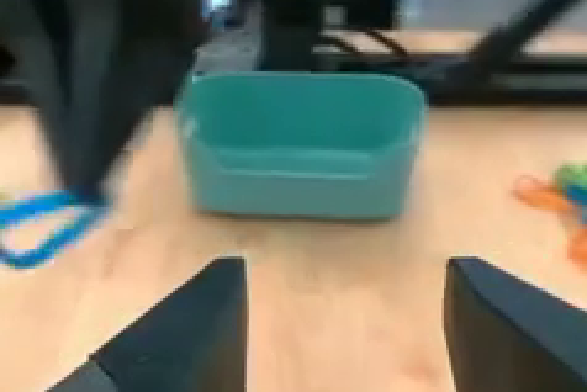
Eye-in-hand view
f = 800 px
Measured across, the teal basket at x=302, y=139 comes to 14 cm.
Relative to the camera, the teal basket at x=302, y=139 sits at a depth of 56 cm.
